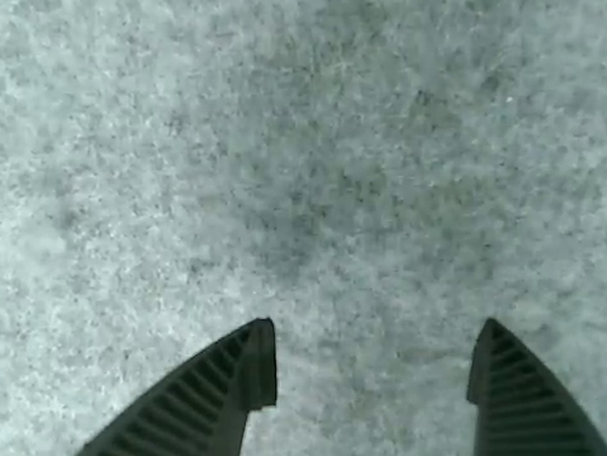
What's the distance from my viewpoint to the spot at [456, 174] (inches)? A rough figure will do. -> 5 inches
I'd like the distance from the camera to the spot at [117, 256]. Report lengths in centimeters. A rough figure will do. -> 14 centimeters
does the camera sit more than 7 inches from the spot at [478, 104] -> no
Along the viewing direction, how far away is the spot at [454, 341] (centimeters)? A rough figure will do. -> 14 centimeters
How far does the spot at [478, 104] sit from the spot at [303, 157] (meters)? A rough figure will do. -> 0.04 meters
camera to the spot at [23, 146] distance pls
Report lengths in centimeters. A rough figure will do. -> 13 centimeters
